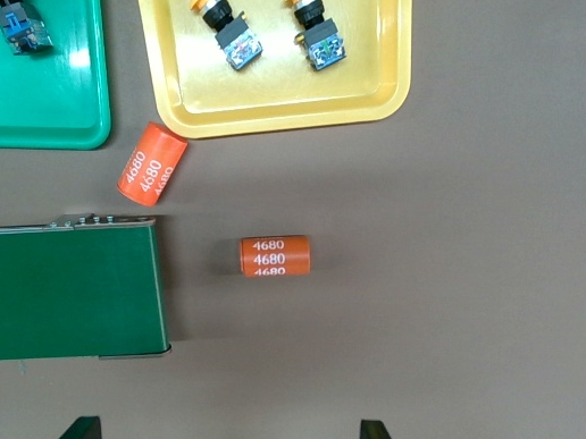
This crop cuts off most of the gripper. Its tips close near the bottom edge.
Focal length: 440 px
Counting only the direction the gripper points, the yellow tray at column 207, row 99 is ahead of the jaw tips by 34 centimetres.
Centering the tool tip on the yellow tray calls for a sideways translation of 5 centimetres left.
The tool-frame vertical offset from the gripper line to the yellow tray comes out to 21 centimetres up.
